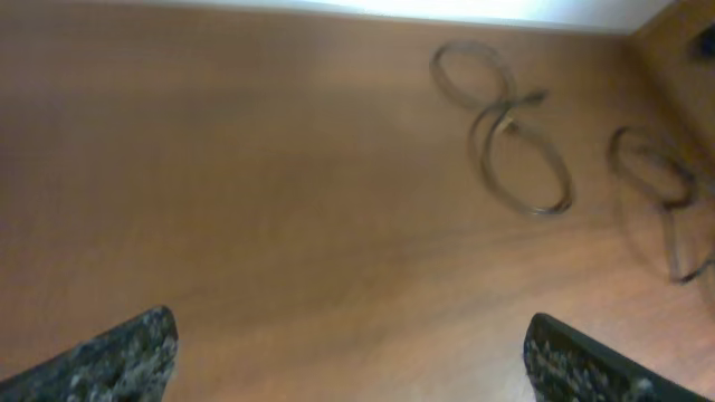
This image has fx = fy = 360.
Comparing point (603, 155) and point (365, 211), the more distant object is point (603, 155).
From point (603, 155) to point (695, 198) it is 8.2 inches.
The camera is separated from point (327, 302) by 14.6 inches.
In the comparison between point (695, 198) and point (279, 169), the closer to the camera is point (279, 169).
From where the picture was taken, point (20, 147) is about 13.4 inches away.
